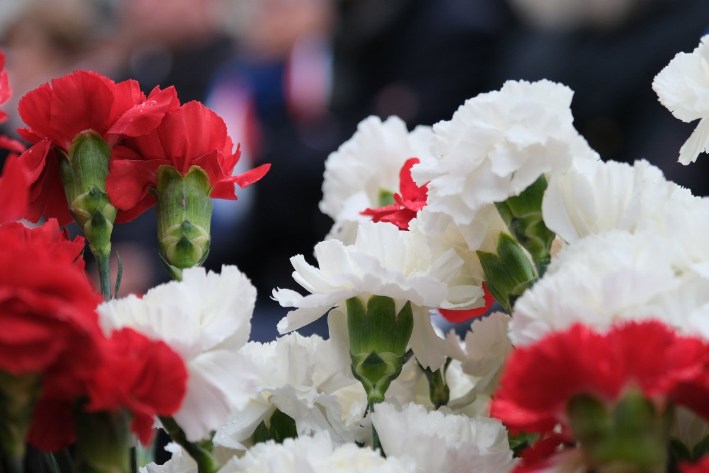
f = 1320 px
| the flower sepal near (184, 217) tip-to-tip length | 37 mm |
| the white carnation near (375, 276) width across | 55 mm |
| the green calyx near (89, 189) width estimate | 13 mm |
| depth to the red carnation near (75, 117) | 421 mm |
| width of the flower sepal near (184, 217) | 17 mm |
